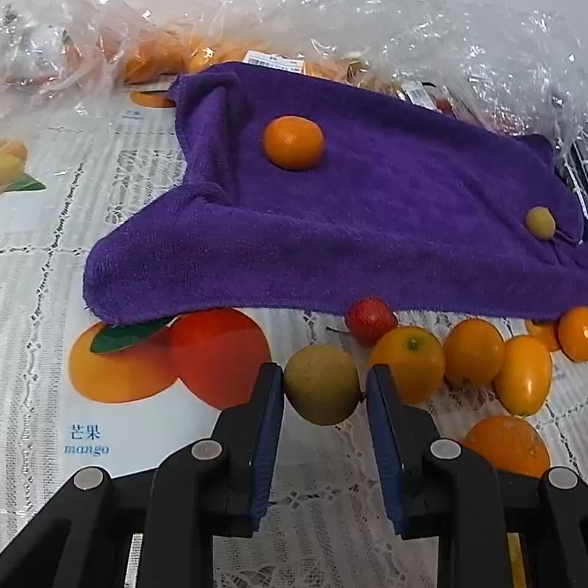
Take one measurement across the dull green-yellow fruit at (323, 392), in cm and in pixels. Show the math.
True size ~ 2.6 cm
Edge pixels: (316, 343), (328, 425)
Size in the image = sqrt((328 - 316)**2 + (425 - 343)**2) = 83 px
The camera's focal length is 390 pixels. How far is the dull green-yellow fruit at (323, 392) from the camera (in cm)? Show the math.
Distance = focal length * true size / size in the image = 390 * 2.6 / 83 = 12.2 cm
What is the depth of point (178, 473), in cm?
7.0
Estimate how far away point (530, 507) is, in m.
0.061
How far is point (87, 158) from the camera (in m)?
0.211
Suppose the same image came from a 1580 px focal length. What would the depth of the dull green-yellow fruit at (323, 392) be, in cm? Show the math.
Distance = focal length * true size / size in the image = 1580 * 2.6 / 83 = 49.5 cm
